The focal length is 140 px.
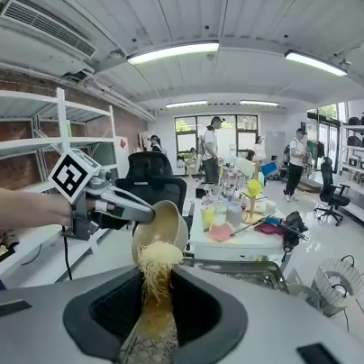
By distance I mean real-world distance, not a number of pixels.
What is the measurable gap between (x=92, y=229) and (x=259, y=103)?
194.54 inches

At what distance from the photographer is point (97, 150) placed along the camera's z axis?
6.638 feet

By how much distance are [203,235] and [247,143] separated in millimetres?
5017

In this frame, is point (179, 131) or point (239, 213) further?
point (179, 131)

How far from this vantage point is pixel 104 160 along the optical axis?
6.787 feet

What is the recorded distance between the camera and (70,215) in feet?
0.61

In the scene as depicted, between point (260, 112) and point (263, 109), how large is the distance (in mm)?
146

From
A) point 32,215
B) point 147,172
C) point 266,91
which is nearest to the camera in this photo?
point 32,215

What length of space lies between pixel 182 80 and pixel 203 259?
11.828 ft

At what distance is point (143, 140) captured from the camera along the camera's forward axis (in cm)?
413.9

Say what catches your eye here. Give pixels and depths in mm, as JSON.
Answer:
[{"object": "bowl", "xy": [160, 223], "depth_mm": 242}, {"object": "table", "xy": [230, 242], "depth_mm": 567}]

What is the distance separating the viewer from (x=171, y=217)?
0.23 meters

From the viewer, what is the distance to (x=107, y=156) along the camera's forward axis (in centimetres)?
204.5

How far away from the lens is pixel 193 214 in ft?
2.77

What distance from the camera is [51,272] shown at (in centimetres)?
79.2

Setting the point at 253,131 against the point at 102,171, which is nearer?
the point at 102,171

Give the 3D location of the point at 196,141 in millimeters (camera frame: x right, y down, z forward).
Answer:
(487, -1360, 4638)

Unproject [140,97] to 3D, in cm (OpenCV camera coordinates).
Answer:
(-102.7, -233.4, 331.5)
